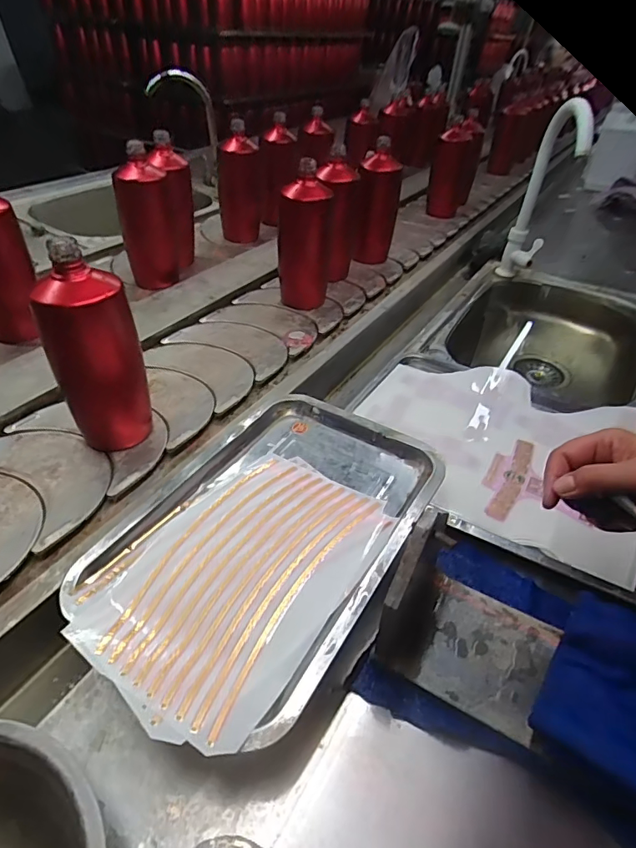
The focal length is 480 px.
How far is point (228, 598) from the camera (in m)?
0.395
